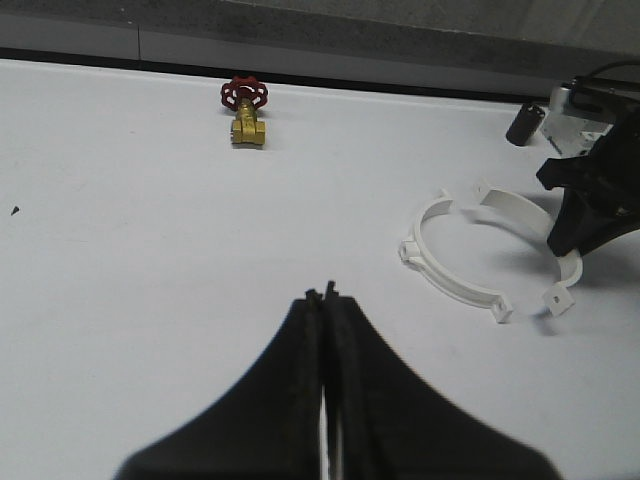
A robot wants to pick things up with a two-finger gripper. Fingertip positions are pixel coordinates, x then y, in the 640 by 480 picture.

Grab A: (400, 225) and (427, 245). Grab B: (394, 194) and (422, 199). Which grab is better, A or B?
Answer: A

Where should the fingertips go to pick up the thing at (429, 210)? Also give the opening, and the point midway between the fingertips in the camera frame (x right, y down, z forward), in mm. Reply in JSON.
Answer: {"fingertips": [[393, 264], [438, 258]], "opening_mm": 47, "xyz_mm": [88, 40, 449]}

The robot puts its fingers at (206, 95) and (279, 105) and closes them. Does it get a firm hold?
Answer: Yes

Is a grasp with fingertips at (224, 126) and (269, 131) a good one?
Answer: Yes

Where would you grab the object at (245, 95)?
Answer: [[222, 124], [272, 130]]

